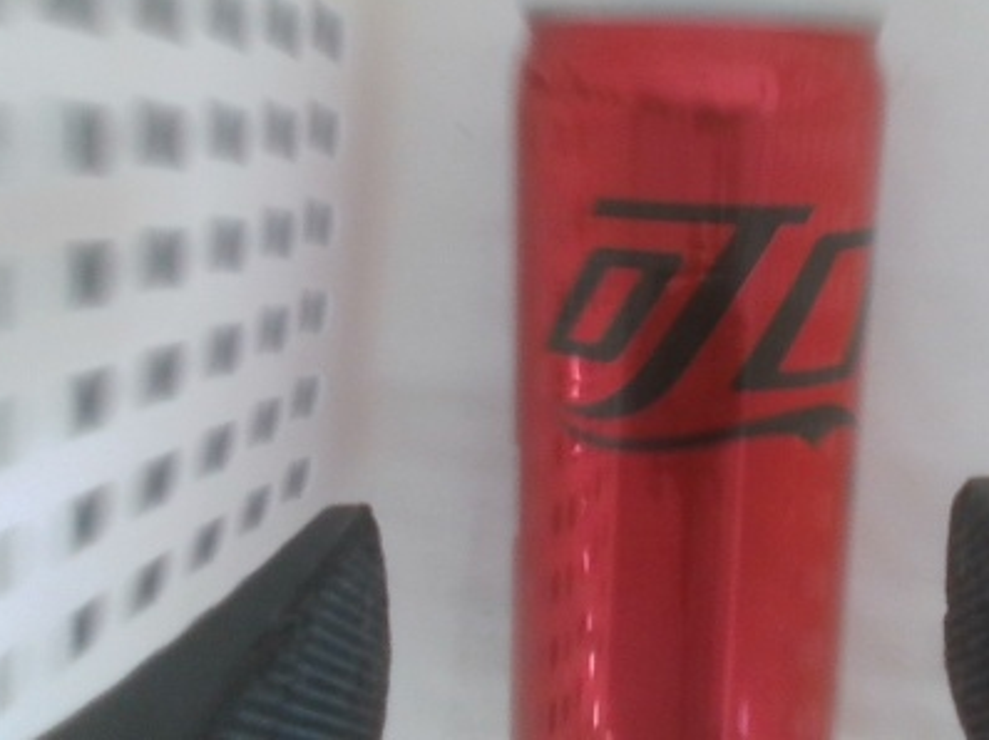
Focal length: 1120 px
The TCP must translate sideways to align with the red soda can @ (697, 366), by 0.5 cm right.
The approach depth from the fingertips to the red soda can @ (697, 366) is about 4.8 cm.
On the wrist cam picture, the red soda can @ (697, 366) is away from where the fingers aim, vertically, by 0.3 cm up.
